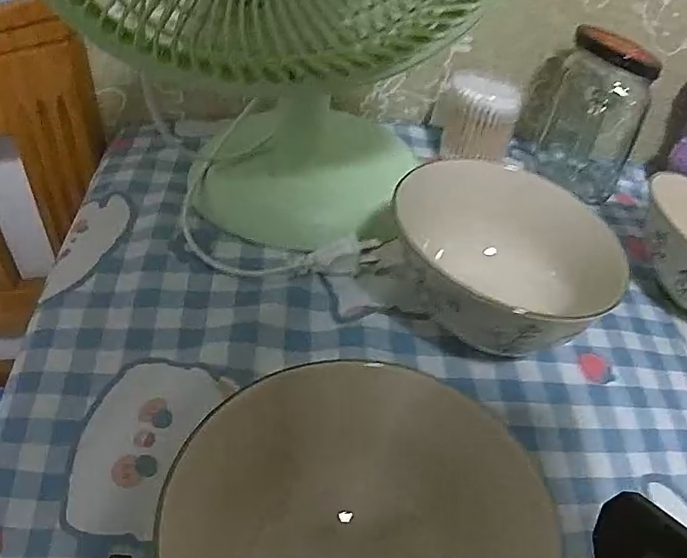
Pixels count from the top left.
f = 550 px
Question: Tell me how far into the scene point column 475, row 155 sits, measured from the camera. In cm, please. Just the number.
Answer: 42.7

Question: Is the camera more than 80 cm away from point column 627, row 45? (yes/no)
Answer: No

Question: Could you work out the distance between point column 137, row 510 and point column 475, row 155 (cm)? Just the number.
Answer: 35.6

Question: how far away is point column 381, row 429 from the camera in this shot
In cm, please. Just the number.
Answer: 18.7

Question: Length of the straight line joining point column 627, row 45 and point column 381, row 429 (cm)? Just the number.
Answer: 37.4

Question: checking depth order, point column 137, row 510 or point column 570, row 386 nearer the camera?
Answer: point column 137, row 510

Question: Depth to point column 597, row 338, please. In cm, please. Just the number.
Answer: 31.9

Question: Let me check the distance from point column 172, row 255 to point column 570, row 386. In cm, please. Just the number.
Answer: 24.6

